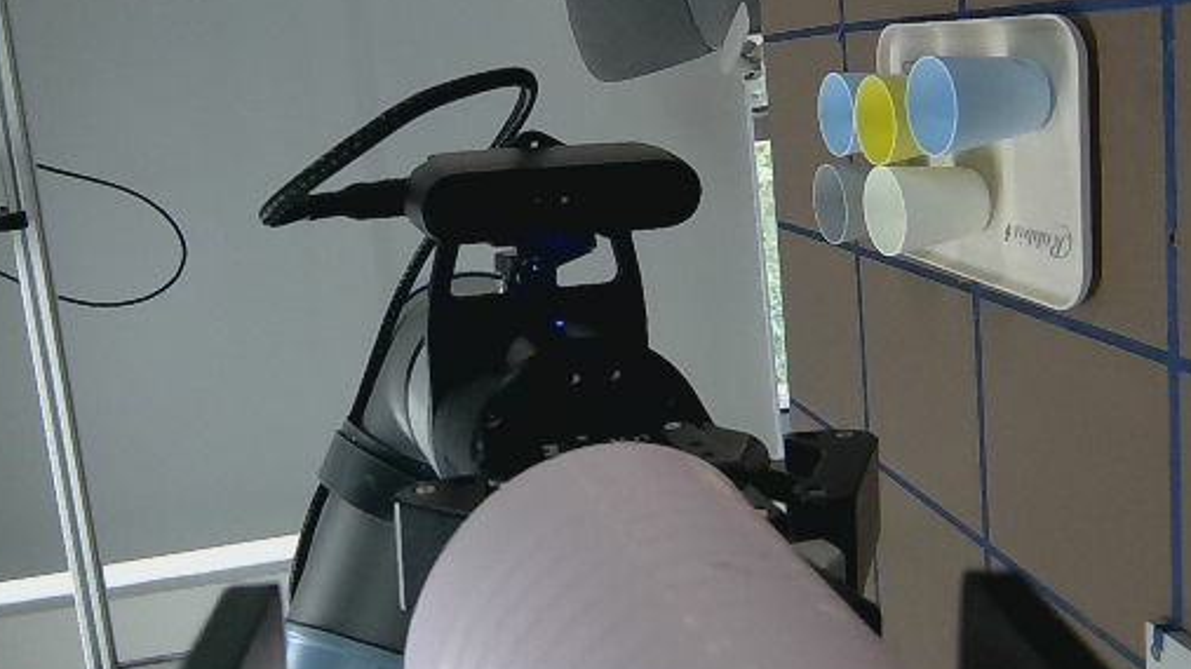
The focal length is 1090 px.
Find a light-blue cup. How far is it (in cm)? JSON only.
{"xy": [964, 102], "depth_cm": 79.5}
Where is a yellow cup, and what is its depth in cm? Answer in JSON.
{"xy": [886, 139], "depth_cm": 92.6}
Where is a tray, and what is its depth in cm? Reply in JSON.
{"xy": [1032, 254], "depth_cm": 86.3}
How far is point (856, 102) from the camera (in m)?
0.955
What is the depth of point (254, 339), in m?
2.170
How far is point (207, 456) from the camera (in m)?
2.199
